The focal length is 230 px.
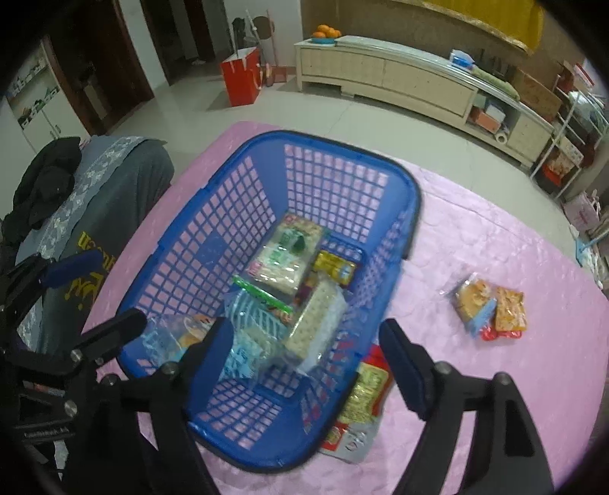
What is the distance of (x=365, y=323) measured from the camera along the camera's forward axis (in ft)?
0.437

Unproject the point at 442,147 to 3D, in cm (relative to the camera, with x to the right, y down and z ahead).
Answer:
(75.1, -61.1, 100.9)

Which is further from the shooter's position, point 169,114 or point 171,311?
point 169,114

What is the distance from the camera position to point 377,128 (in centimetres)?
107.8

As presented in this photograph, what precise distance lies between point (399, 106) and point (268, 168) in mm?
1450

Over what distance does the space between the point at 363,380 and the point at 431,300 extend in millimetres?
128

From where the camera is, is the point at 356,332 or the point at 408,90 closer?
the point at 356,332

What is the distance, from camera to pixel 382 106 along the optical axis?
1.187m

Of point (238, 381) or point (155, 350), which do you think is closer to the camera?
point (155, 350)

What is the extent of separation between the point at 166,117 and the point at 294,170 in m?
1.928

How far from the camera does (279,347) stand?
0.212m

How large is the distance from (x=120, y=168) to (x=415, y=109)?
1.503 m

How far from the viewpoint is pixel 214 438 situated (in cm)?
10.1

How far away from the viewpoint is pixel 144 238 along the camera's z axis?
1.044 feet

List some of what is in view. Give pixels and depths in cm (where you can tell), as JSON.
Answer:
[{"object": "cracker pack", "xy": [287, 253], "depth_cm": 25.8}, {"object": "clear-wrapped pack", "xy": [315, 320]}, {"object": "yellow packet", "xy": [335, 264], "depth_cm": 27.5}, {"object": "blue basket", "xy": [213, 213], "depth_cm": 20.6}, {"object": "pink worktop", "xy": [475, 243], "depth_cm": 28.4}]

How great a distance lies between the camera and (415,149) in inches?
39.31

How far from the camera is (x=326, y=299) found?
0.755 ft

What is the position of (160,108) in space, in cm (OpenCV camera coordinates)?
(-136.0, -141.1, 152.8)
